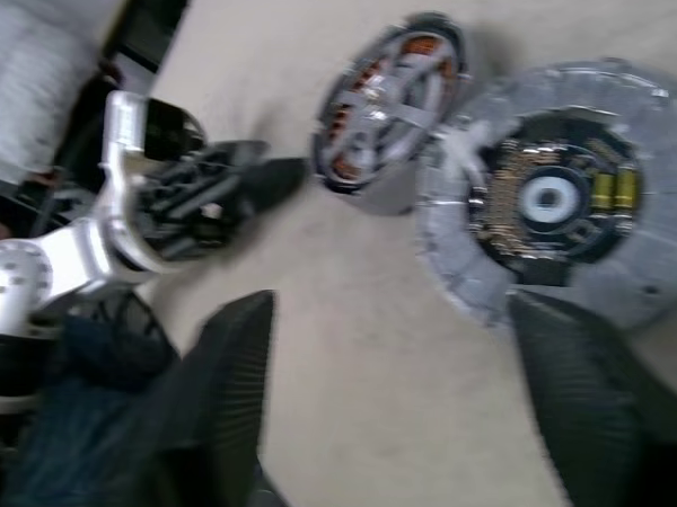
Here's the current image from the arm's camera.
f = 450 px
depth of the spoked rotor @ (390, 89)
19.7 centimetres
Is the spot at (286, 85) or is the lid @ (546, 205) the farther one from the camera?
the spot at (286, 85)
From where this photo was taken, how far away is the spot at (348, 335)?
20.5 centimetres
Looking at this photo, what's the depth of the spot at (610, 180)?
11.9 centimetres
